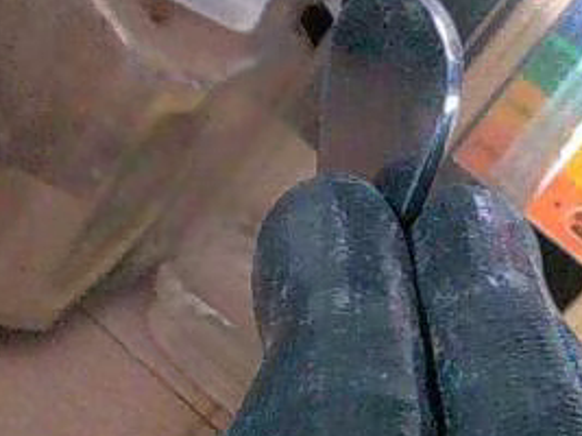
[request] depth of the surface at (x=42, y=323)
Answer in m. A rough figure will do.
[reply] 0.26 m.
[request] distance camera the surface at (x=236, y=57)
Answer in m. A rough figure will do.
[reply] 0.23 m.
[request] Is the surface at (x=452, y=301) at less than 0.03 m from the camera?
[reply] No.
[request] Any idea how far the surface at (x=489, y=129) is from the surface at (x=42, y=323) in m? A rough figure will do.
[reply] 0.14 m.
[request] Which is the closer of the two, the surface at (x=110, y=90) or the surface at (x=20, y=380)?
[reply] The surface at (x=110, y=90).
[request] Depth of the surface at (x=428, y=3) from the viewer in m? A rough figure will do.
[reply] 0.11 m.
